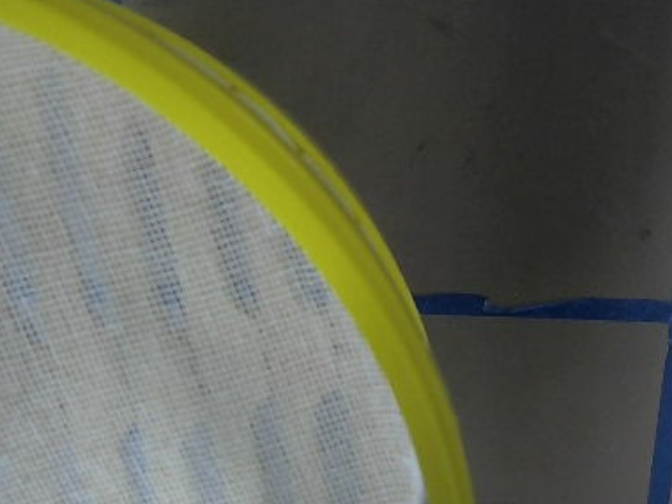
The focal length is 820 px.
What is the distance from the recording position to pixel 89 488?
0.17 metres

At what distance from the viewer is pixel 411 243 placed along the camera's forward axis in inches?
13.45

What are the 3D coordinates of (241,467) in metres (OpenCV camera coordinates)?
(-0.019, 0.043, 0.164)

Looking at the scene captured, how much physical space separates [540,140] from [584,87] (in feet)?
0.09

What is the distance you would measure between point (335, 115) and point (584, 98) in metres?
0.10

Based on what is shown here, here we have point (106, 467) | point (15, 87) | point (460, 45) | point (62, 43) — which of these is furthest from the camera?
point (460, 45)

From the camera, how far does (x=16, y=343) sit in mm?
166

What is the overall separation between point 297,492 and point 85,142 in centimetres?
7.7

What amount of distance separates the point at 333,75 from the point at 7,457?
20.3 cm

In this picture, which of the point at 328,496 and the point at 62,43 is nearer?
the point at 62,43

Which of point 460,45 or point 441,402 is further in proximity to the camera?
point 460,45

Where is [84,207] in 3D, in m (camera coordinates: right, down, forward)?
(-0.047, -0.008, 0.157)

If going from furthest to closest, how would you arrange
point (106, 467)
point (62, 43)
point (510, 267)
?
point (510, 267), point (106, 467), point (62, 43)

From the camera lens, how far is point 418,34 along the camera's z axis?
320 mm

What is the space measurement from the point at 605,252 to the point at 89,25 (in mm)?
282

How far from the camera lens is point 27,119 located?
0.15 m

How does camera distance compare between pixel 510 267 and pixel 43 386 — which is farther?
pixel 510 267

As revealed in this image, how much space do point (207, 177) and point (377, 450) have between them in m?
0.06

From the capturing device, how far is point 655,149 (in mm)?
322

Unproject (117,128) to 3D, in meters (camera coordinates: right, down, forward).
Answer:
(-0.039, -0.022, 0.149)

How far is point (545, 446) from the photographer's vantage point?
35.9 cm

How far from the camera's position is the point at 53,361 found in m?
0.17

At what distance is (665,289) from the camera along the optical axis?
0.34m
